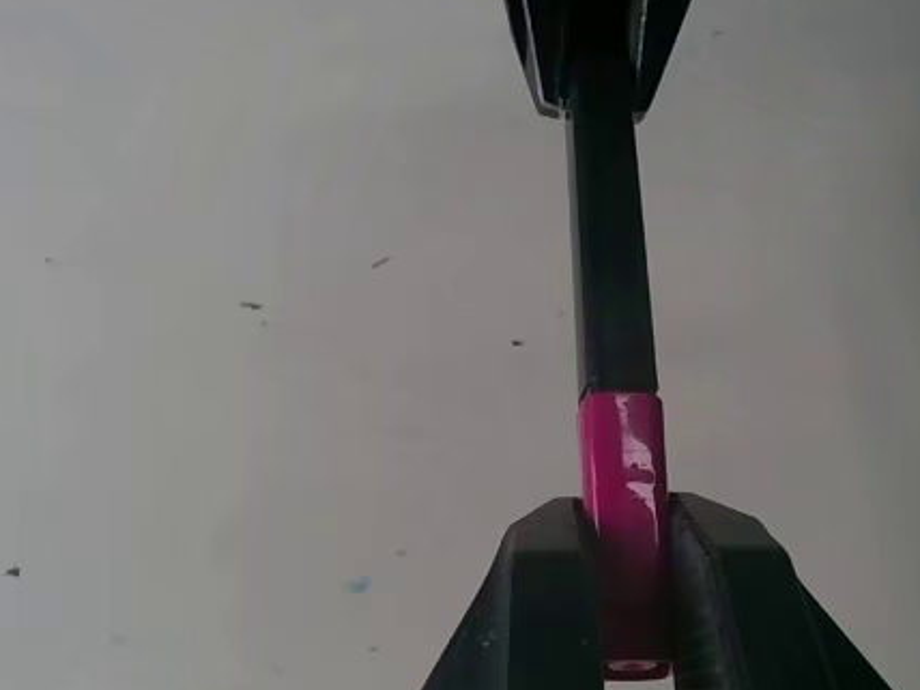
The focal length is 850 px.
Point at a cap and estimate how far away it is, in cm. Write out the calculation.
Location: (624, 480)
Endpoints: (619, 392), (634, 676)
Apparent span = sqrt((634 - 619)**2 + (676 - 392)**2) = 284 px
Actual span ~ 3.3 cm
Distance = focal length * actual span / apparent span = 850 * 3.3 / 284 = 9.9 cm
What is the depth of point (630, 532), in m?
0.095
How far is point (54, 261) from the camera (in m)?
0.223
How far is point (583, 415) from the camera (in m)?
0.102
